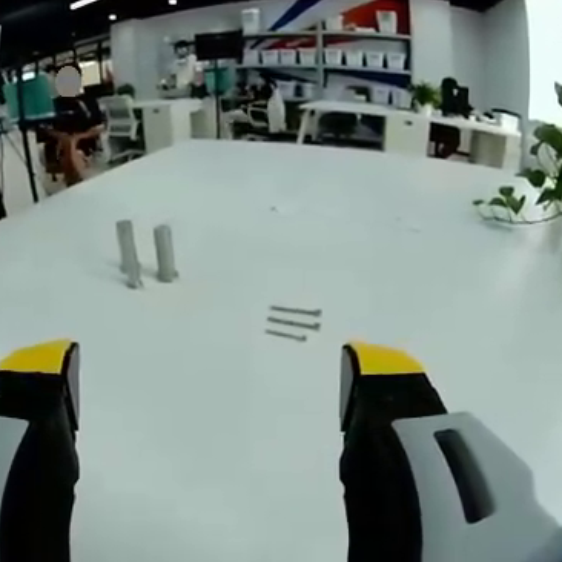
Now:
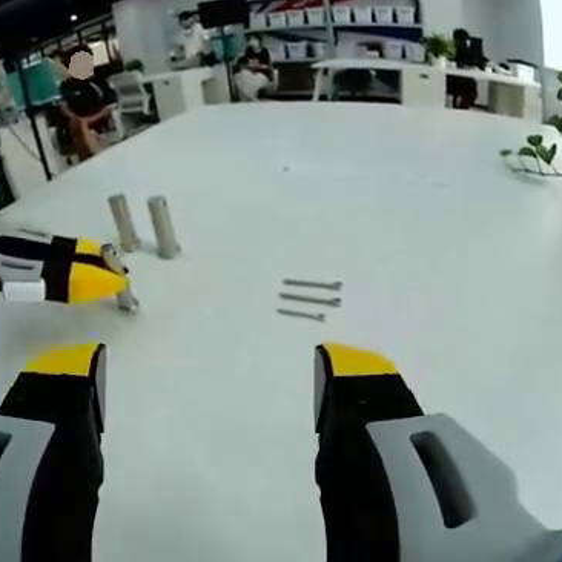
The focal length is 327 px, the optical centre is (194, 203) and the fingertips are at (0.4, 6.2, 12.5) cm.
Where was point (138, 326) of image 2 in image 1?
[136, 342]
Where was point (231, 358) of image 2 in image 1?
[224, 370]
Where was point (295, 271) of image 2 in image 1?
[281, 298]
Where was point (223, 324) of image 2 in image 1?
[217, 341]
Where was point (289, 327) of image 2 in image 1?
[276, 347]
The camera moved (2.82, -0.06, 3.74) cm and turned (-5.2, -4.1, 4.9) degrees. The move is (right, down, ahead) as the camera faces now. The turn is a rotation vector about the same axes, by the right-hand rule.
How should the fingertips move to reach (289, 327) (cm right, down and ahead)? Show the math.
In image 1: (276, 347)
Lens distortion: too large to triangulate
Depth by eye ≈ 22.7 cm
Right of the camera ≈ 7.2 cm
Down from the camera ≈ 9.4 cm
Offset = (right, down, depth) - fingertips = (7.2, 9.4, 22.7) - (0.4, 6.2, 12.5) = (6.8, 3.2, 10.2) cm
Is that point where the fingertips would close? no
